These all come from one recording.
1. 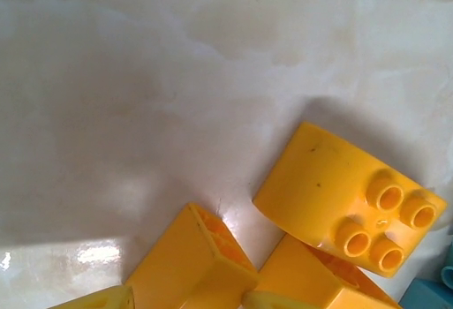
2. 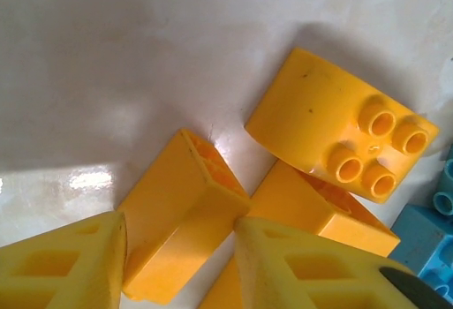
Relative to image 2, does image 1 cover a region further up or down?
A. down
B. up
B
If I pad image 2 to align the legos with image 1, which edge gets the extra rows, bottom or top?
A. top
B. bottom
A
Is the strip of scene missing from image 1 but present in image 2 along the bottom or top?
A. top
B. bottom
B
